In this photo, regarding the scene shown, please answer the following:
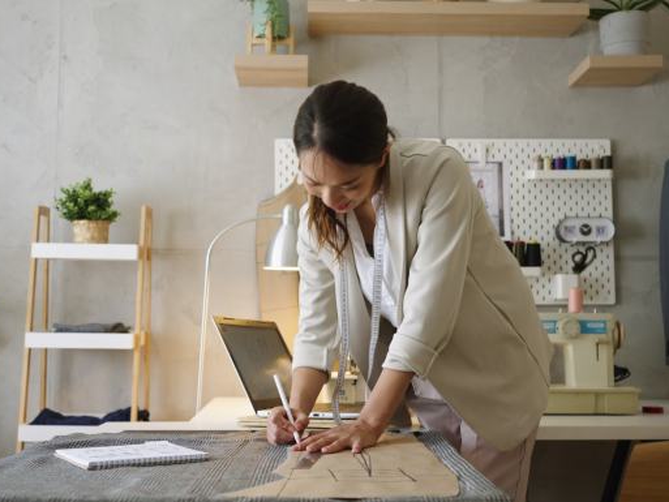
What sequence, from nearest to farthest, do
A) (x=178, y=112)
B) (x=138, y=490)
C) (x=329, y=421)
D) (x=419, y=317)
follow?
(x=138, y=490)
(x=419, y=317)
(x=329, y=421)
(x=178, y=112)

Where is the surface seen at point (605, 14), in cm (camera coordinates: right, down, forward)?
(102, -89, 313)

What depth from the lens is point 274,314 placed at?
119 inches

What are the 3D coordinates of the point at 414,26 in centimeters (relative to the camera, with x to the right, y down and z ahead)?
(30, -85, 313)

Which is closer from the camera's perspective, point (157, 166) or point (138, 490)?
point (138, 490)

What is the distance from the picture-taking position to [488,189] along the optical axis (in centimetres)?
315

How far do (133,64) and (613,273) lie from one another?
200cm

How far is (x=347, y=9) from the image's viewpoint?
2.98m

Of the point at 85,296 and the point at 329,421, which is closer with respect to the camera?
the point at 329,421

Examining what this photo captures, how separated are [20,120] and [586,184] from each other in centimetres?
218

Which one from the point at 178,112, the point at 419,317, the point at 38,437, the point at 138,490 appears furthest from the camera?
the point at 178,112

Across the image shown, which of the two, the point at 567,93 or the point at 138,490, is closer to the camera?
the point at 138,490

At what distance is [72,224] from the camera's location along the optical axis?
118 inches

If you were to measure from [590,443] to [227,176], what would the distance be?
1.69 m

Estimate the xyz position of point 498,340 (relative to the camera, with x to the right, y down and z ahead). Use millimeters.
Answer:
(319, 175, 1609)

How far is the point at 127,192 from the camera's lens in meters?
3.12

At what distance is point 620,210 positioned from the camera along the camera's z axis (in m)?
3.19

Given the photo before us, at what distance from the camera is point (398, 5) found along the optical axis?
299 cm

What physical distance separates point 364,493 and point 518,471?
78cm

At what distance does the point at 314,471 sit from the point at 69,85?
8.02ft

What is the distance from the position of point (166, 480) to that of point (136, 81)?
238cm

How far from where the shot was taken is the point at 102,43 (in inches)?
125

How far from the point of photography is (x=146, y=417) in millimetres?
2870
